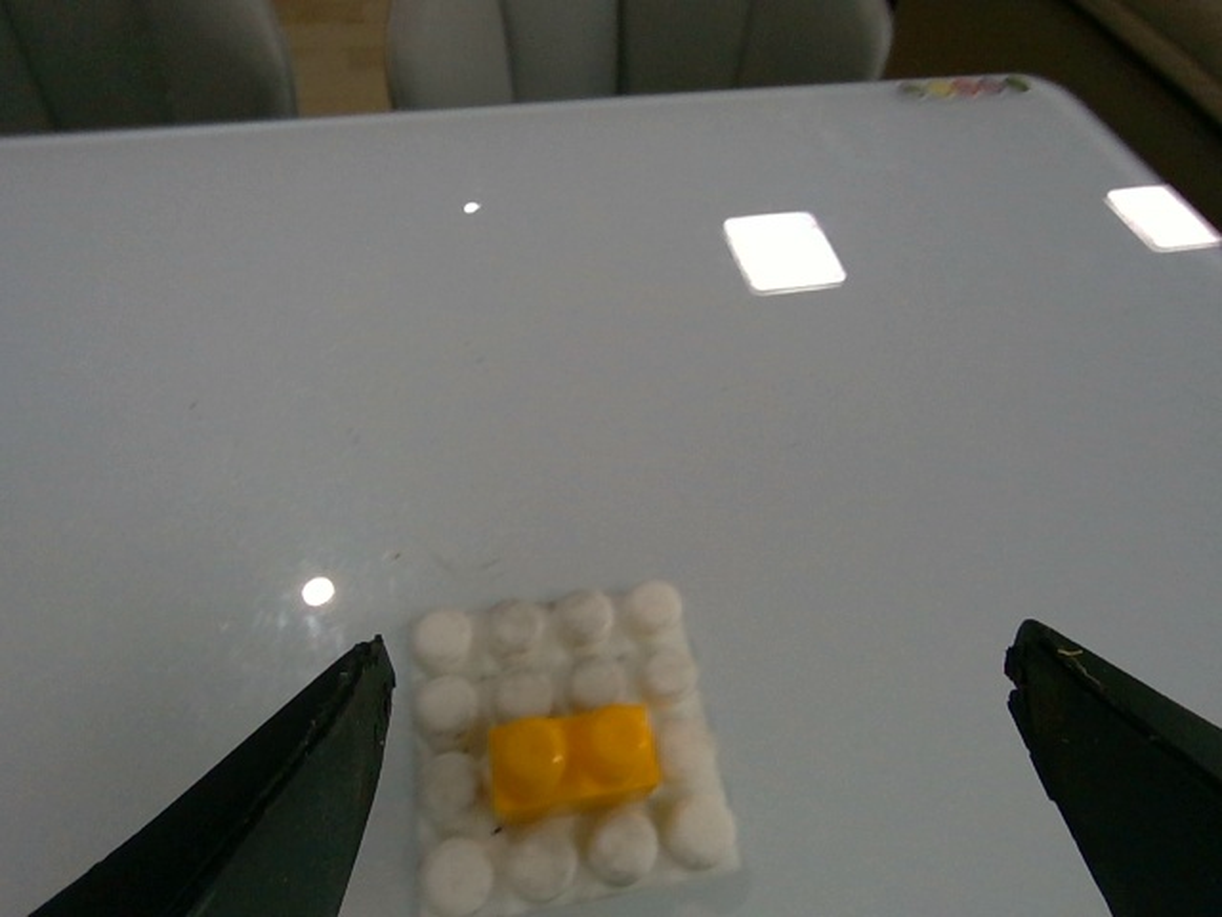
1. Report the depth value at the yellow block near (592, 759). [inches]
10.8 inches
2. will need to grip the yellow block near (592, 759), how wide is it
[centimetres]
3.3 centimetres
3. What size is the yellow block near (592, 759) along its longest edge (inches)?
2.4 inches
